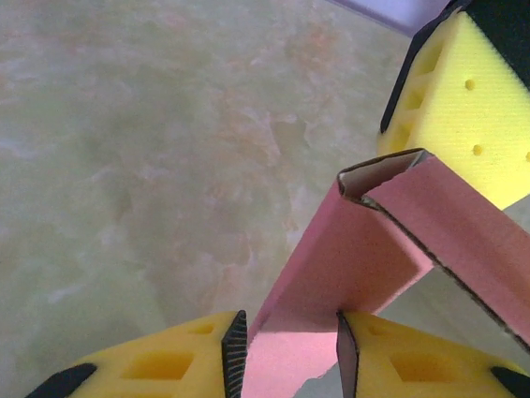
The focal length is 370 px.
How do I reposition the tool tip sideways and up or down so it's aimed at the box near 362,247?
13 mm to the right; 30 mm up

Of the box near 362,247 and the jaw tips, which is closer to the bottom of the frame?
the jaw tips

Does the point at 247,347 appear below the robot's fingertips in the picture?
yes

